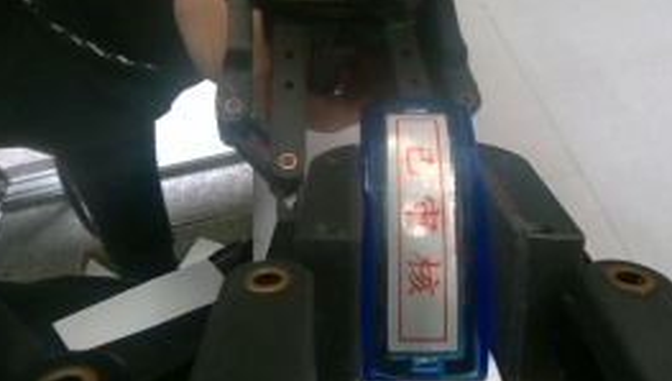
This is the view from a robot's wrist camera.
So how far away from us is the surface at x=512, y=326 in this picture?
77 millimeters.
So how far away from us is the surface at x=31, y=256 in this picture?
1421 millimeters.
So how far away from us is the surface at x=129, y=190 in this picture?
478 millimeters.
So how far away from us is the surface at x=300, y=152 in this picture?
157 millimeters.
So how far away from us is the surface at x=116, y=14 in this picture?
260 millimeters.
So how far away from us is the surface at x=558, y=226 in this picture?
74 millimeters.
